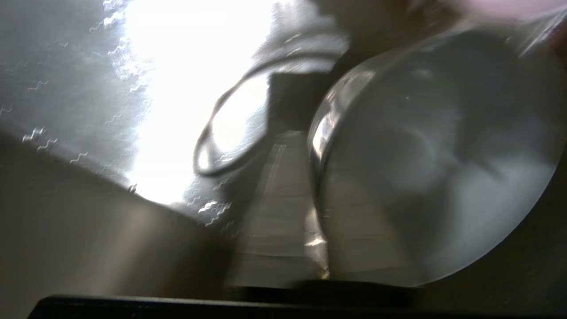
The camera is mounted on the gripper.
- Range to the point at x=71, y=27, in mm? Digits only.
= 199
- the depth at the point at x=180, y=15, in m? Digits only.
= 0.201
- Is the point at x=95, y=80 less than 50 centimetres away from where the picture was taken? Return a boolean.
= True
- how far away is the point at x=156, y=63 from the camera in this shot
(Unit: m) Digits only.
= 0.208
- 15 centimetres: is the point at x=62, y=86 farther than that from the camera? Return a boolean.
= True
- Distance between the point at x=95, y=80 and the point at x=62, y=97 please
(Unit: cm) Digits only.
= 2.8
